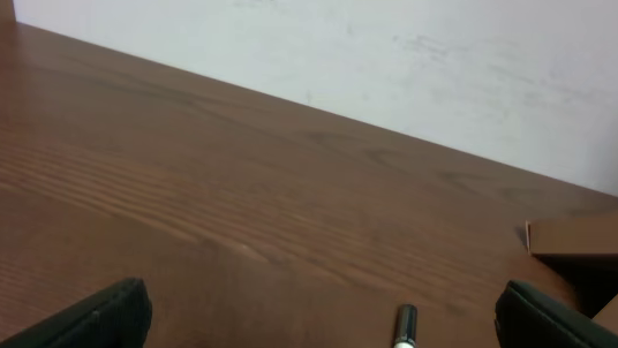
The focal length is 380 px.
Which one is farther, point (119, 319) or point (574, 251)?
point (574, 251)

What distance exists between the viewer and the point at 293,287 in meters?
0.314

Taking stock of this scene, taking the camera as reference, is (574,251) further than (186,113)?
No

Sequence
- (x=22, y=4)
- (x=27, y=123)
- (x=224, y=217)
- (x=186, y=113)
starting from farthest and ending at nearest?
(x=22, y=4) → (x=186, y=113) → (x=27, y=123) → (x=224, y=217)

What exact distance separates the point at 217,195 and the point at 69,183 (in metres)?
0.134

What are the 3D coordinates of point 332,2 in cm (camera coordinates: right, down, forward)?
(3.5, -25.0, 54.1)

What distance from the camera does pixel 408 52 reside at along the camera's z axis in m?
0.555

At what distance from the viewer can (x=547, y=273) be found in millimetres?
404

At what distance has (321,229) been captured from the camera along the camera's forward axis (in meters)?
0.381

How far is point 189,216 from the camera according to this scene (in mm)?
355

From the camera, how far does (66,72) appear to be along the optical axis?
1.747 ft

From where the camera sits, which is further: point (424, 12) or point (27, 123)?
point (424, 12)

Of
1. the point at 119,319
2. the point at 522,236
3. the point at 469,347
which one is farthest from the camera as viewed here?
the point at 522,236

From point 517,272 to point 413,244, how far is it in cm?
11.7

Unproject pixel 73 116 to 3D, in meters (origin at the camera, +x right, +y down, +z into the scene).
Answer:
(-0.278, -0.067, 0.445)

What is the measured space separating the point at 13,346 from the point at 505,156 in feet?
2.176

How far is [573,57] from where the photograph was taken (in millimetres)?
516

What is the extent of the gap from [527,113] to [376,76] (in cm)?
24.1

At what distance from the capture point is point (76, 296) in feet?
0.867

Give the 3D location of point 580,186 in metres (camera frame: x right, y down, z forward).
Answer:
(0.455, 0.020, 0.610)

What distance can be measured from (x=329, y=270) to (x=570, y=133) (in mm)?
478

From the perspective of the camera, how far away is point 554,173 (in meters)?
0.607

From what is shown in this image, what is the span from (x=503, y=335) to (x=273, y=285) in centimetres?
23.8
